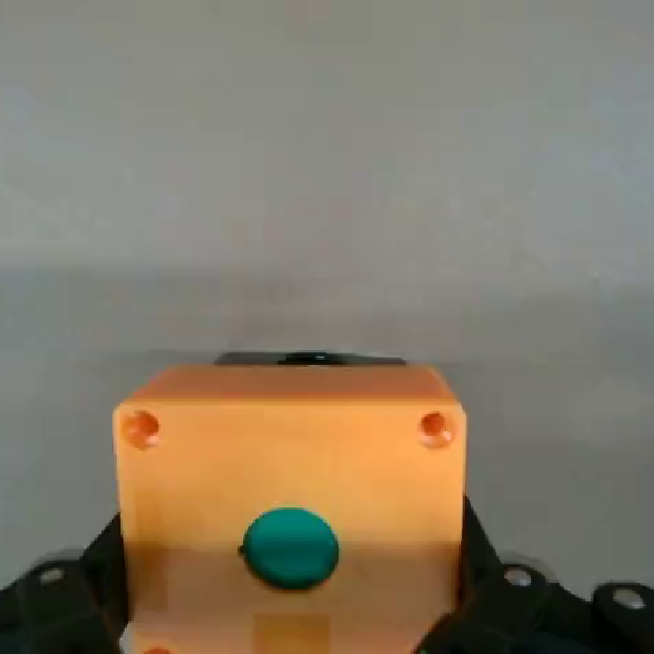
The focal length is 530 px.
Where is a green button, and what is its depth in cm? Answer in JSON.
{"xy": [290, 549], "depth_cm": 11.8}
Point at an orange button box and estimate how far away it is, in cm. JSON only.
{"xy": [290, 477], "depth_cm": 11.6}
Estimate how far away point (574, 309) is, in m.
0.19
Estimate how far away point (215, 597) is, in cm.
12.0
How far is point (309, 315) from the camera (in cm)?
19.1
